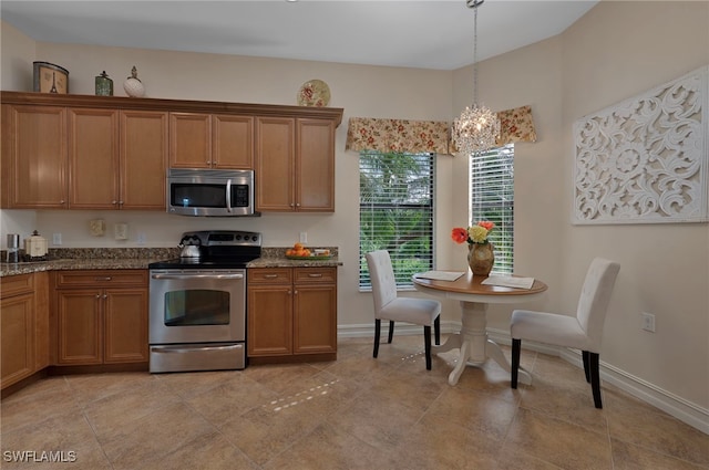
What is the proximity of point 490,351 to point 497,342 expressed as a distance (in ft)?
2.97

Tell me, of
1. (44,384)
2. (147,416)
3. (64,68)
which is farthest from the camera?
(64,68)

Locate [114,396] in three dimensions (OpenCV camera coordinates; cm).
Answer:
(-171, 116, 233)

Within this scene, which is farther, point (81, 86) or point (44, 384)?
point (81, 86)

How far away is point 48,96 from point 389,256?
3.38 meters

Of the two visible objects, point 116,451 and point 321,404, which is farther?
point 321,404

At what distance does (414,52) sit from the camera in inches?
133

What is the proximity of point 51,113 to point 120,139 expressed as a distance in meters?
0.59

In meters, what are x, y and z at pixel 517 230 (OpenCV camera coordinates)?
(1.68, -0.05, 3.36)

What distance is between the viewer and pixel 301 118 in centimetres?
312

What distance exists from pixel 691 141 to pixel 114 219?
15.1 ft

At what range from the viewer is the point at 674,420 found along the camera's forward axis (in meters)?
2.05

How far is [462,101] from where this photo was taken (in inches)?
144

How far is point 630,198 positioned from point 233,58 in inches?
149

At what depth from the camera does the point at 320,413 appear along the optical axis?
213cm

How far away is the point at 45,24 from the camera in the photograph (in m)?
2.88

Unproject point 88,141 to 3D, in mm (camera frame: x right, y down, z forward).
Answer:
(-2341, -827, 2867)

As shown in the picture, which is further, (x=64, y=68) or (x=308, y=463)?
(x=64, y=68)

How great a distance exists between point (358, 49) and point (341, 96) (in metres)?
0.49

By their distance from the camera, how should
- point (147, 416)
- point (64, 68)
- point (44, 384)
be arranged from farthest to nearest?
1. point (64, 68)
2. point (44, 384)
3. point (147, 416)

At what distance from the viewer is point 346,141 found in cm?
356

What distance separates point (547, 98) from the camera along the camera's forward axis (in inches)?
124

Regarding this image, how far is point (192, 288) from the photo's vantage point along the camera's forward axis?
271 cm
